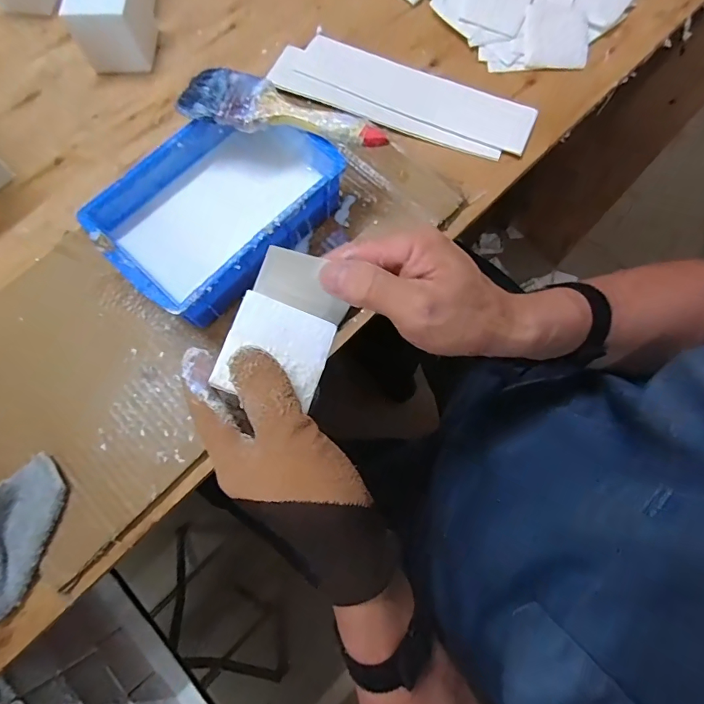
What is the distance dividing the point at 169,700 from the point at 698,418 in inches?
25.11

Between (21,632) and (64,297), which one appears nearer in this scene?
(21,632)

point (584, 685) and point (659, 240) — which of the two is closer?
point (584, 685)

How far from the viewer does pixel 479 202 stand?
1.457 feet

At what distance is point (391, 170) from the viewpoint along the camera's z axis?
1.470 ft

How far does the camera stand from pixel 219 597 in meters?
1.01

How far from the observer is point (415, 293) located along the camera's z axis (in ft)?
0.88

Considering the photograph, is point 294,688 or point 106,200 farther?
point 294,688

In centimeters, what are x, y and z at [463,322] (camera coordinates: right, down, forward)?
(7.0, -1.8, 27.6)

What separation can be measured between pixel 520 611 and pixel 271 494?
0.553 feet

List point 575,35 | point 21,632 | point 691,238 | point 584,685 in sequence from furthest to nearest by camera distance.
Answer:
point 691,238, point 575,35, point 21,632, point 584,685

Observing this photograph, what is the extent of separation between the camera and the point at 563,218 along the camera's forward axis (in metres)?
1.12

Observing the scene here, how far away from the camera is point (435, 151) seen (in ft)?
1.50

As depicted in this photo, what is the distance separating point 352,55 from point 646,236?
109.3 centimetres

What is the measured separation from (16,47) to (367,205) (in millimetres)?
463

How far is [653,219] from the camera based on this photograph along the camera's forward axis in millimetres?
1201

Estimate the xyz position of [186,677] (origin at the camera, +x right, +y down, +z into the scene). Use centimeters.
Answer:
(-21.5, 42.3, 57.3)

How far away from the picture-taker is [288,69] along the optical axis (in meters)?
0.48

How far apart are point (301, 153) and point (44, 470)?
357 millimetres

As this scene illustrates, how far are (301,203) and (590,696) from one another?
0.36 m

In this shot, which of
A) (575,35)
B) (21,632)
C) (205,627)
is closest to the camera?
(21,632)

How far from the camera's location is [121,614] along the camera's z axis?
58.2cm

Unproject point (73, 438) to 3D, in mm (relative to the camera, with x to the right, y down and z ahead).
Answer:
(-241, 75, 382)
